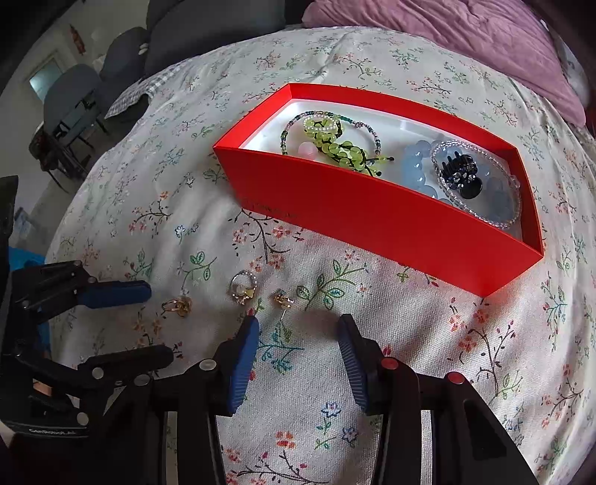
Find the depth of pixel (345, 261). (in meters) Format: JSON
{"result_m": 0.131}
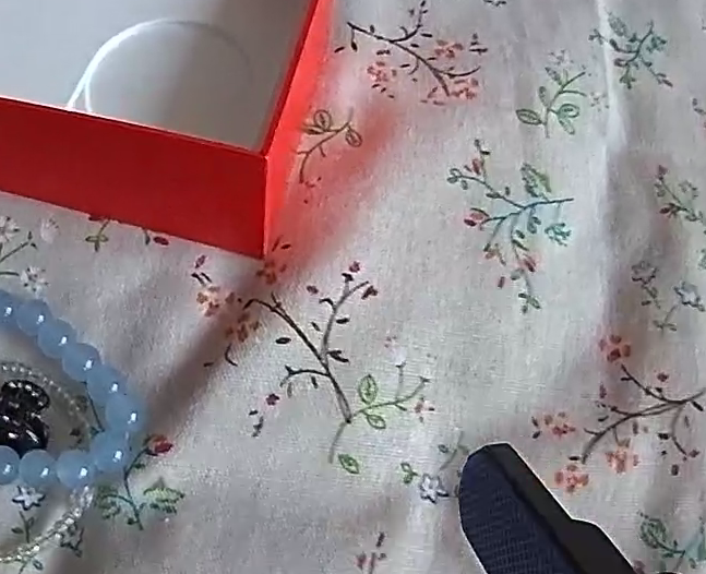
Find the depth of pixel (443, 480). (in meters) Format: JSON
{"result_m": 0.193}
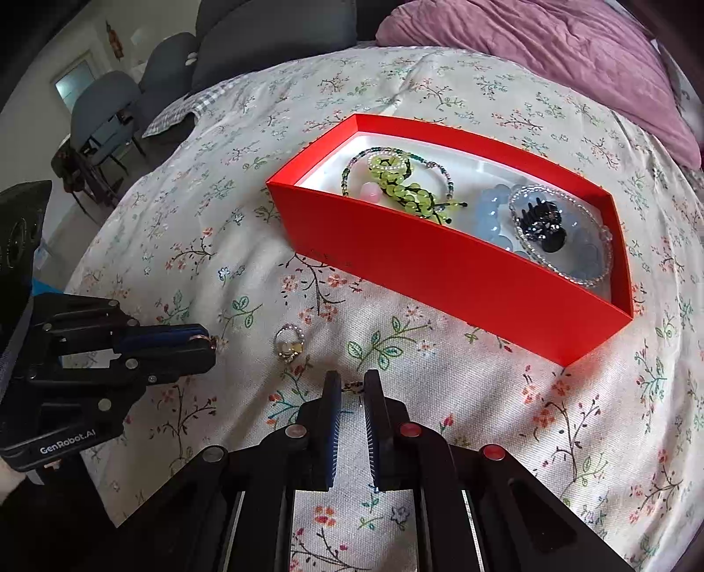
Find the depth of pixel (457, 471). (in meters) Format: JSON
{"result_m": 0.061}
